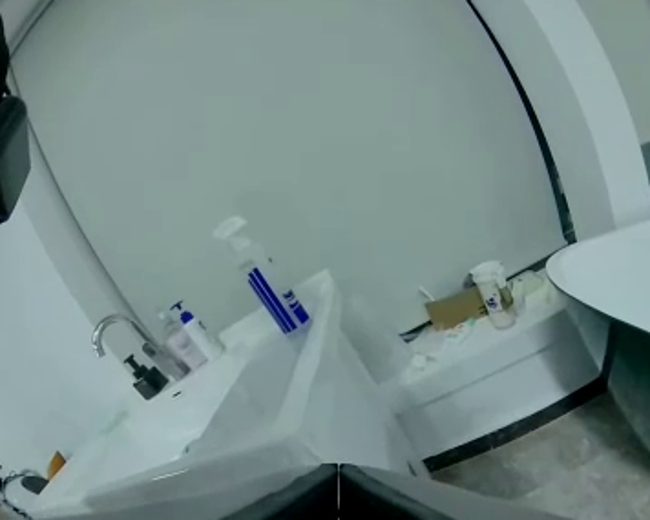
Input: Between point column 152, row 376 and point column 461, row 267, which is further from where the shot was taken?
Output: point column 461, row 267
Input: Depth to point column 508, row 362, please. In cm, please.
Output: 66.9
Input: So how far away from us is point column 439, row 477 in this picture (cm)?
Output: 73.2
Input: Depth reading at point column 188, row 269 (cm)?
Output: 87.7
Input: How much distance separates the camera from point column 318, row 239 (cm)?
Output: 83.7
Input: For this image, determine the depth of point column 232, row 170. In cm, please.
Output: 80.9
